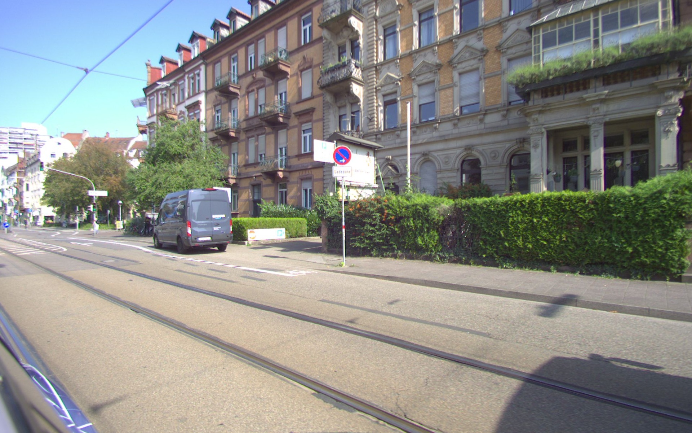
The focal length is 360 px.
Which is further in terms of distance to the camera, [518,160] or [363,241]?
[518,160]

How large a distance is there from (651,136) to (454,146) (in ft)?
23.3

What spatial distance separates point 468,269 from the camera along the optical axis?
9.95 m

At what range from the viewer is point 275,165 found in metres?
26.0

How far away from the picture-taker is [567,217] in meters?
8.75

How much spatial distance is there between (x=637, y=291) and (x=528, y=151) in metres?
9.41

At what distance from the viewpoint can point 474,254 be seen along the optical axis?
10.4m

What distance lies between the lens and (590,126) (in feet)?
43.8

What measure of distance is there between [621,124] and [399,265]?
31.4ft

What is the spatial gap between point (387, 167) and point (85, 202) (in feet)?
168

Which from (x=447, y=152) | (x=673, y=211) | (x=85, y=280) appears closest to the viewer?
(x=673, y=211)

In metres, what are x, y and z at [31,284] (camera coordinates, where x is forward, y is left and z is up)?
(8.46, 7.28, -1.59)

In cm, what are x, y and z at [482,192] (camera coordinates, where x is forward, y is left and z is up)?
(1492, -590, 90)

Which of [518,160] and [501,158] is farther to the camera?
[518,160]

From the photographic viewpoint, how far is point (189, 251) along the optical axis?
53.0 ft

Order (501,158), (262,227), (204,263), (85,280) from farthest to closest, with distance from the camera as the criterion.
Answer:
(262,227), (501,158), (204,263), (85,280)

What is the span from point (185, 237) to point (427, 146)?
39.3 feet

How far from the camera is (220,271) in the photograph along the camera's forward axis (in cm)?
1052

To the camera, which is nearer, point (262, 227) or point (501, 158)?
point (501, 158)

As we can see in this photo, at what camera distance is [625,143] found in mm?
12741

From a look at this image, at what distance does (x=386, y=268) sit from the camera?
1034cm

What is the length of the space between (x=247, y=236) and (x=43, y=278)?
31.3 feet

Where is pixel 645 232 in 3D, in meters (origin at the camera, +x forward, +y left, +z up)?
(7.75, -6.56, -0.37)
